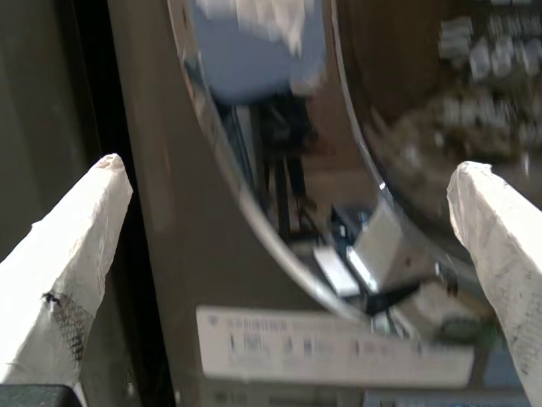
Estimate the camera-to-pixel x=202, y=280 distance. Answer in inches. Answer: 17 inches
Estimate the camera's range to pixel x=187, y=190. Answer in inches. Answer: 15 inches
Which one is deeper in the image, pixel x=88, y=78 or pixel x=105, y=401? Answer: pixel x=105, y=401
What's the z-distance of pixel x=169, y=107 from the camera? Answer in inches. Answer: 14 inches
